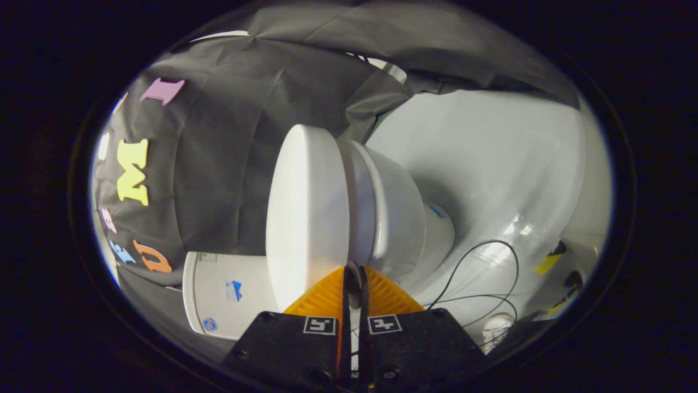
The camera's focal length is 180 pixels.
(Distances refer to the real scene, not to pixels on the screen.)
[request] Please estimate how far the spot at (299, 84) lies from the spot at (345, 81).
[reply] Close to 9.6 in.
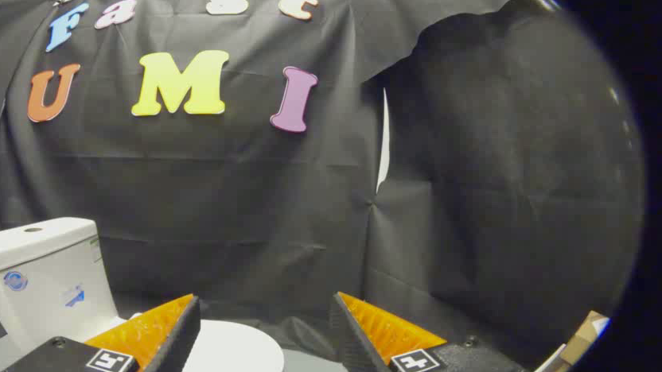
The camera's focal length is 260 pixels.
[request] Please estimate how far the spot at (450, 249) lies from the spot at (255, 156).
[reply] Close to 33.0 in.
